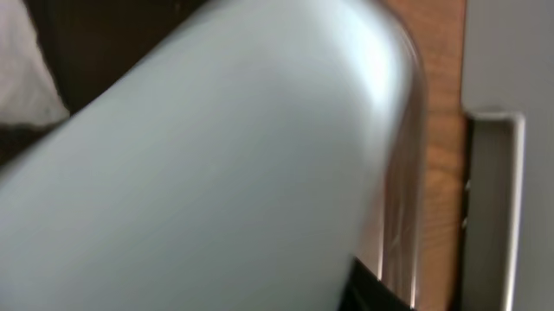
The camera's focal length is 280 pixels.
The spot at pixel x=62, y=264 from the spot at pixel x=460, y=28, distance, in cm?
About 25.1 cm.
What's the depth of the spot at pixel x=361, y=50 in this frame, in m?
About 0.146 m.
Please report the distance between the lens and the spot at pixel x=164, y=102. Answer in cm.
About 9.9 cm.
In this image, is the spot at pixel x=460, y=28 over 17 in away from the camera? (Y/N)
N.
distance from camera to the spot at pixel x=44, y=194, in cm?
About 8.4 cm.
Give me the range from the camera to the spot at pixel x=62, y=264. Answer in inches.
About 3.4 in.
